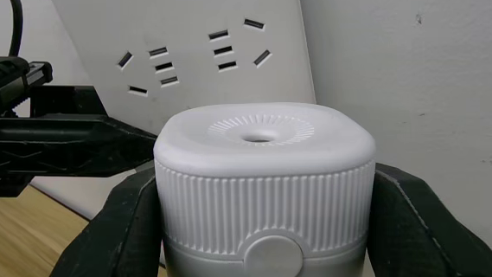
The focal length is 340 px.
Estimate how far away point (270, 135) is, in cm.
9.0
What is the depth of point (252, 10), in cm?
12.3
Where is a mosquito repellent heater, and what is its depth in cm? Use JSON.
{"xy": [264, 209], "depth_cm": 7.0}
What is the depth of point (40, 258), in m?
0.395
